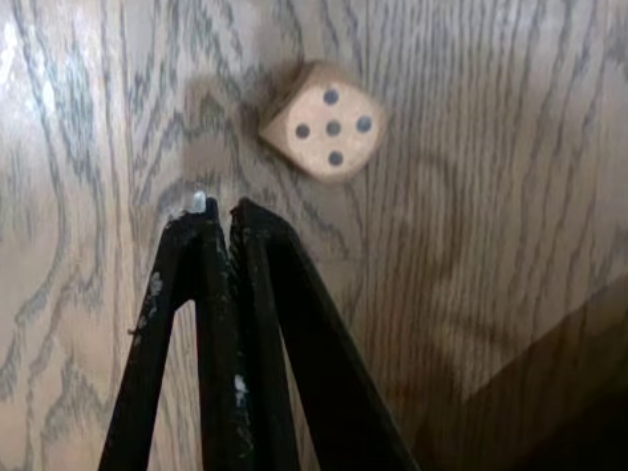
> Camera-wise, the spot at pixel (349,9) or the spot at pixel (614,369), which is closer?
The spot at pixel (349,9)
